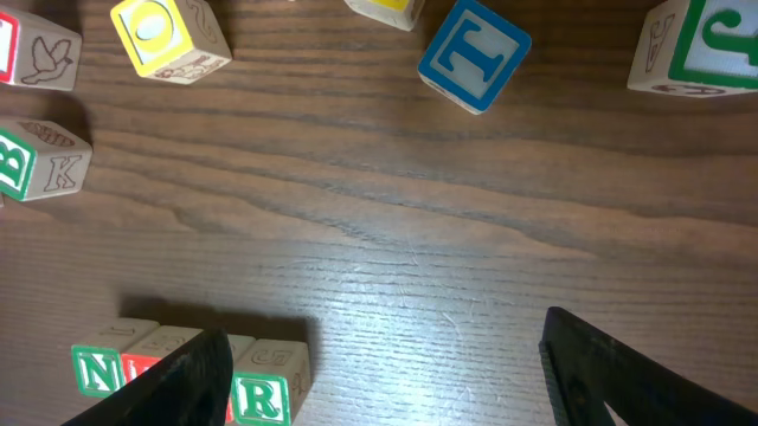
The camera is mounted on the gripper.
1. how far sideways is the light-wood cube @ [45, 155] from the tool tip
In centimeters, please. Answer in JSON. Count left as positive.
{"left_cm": 16}
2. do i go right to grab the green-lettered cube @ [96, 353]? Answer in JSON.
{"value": false}
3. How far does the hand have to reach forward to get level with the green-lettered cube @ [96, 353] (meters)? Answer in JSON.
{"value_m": 0.08}
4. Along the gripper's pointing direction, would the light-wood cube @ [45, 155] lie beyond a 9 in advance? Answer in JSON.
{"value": false}
